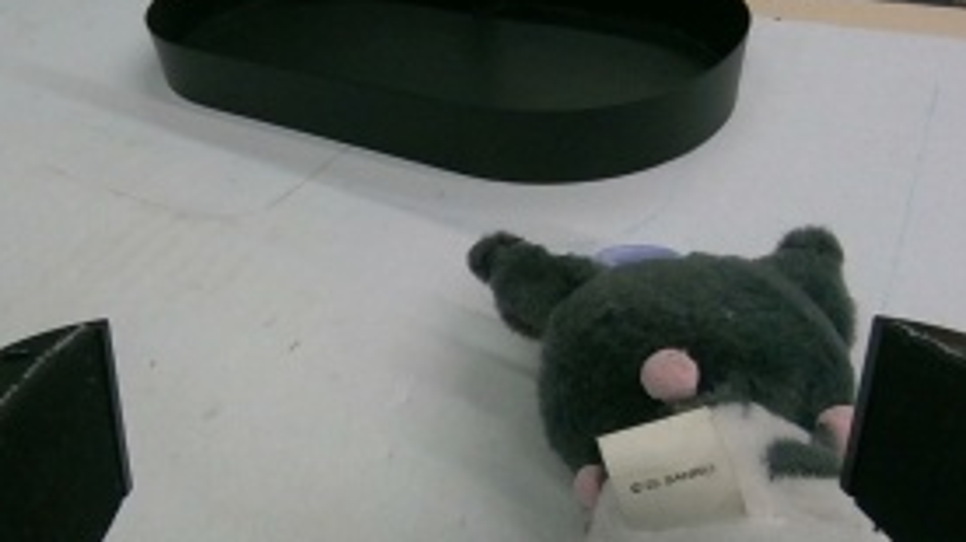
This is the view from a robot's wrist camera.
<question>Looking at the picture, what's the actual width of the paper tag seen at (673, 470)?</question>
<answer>About 1.7 cm.</answer>
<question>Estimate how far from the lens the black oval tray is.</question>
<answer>About 35.2 cm.</answer>
